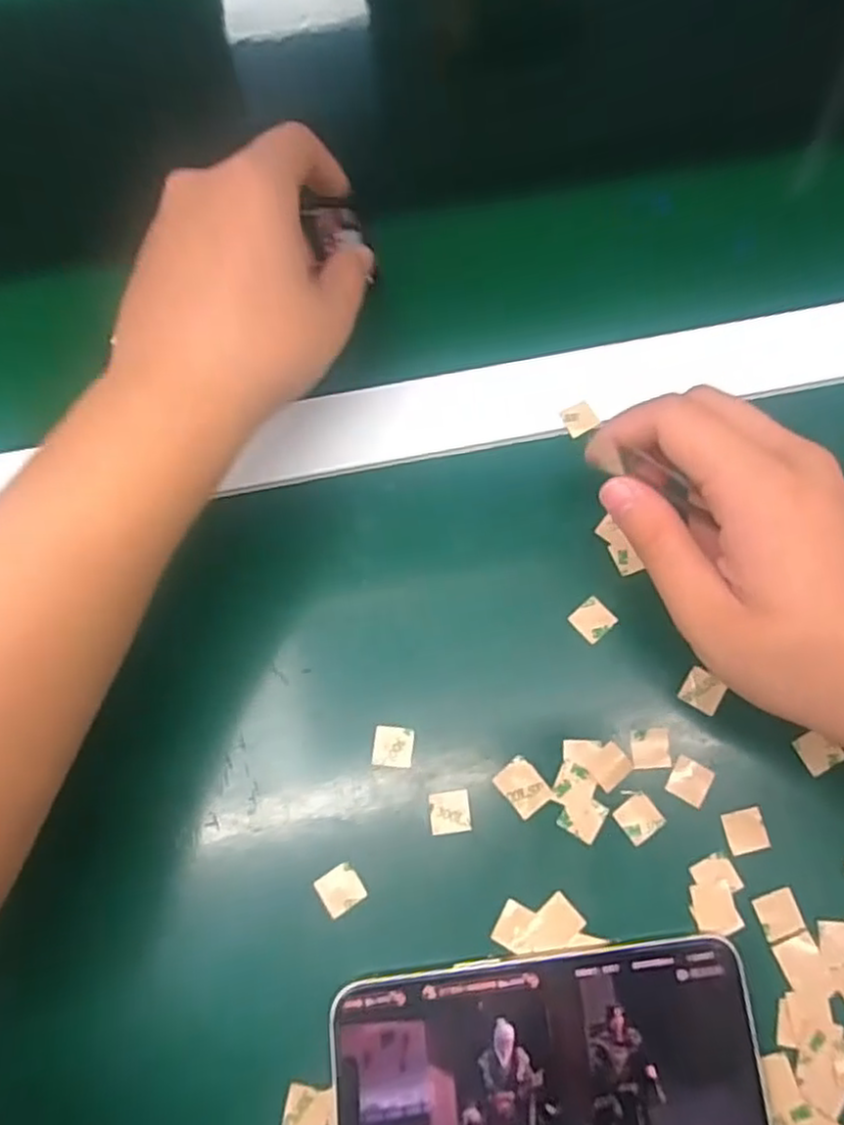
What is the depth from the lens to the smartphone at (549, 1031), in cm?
24.5
